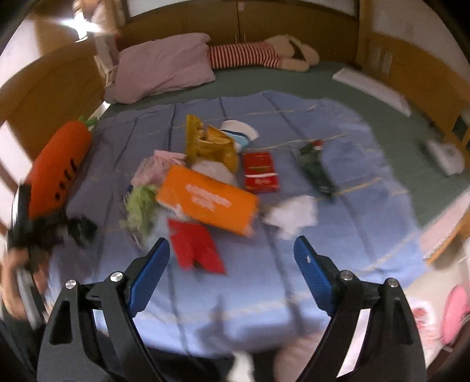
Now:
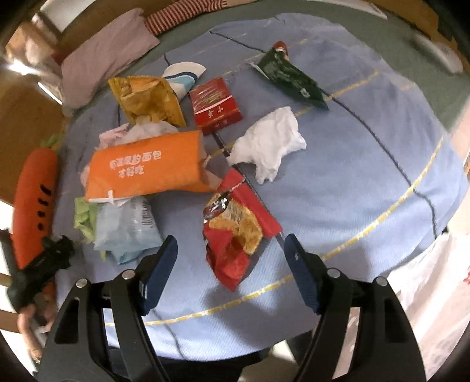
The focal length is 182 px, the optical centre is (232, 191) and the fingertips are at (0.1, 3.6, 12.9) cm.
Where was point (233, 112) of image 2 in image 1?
[273, 186]
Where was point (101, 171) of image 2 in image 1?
[176, 186]
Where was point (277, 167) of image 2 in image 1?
[292, 233]
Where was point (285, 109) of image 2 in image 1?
[307, 197]
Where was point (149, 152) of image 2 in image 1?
[220, 197]
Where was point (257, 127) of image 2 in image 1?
[287, 204]
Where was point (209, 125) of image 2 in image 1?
[254, 189]
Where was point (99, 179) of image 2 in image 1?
[172, 190]
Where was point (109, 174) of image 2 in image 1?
[182, 192]
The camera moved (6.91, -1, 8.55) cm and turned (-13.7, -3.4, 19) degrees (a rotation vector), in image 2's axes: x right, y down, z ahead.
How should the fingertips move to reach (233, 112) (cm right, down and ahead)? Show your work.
Same point in image 1: (273, 186)
Lens distortion: small
Corrected for the turn = (273, 186) rotated by (13.7, 3.4, -19) degrees = (275, 126)
Disparity in x = 275 − 233 = 42 px
Pixels from centre = 275 − 232 = 43 px
Depth = (focal length × move right − pixels from centre × move ahead) / disparity = (182 × 6.91 − 43 × 8.55) / 42 = (1257.62 − 367.65) / 42 = 889.97 / 42 = 21.2 cm
Right of the camera ≈ 0.1 cm
Down from the camera ≈ -9.9 cm
Offset = (right, down, depth) − fingertips = (0.1, -9.9, 21.2) − (0.1, 3.6, 12.9) = (0.0, -13.5, 8.3) cm
Between the fingers? no
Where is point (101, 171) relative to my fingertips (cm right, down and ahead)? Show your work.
Same point in image 1: (176, 186)
Lens distortion: too large to triangulate
Depth ≈ 15.6 cm
Right of the camera ≈ -14.0 cm
Down from the camera ≈ -2.1 cm
Offset = (right, down, depth) − fingertips = (-14.0, -2.1, 15.6) − (0.1, 3.6, 12.9) = (-14.1, -5.7, 2.7) cm
Between the fingers? no
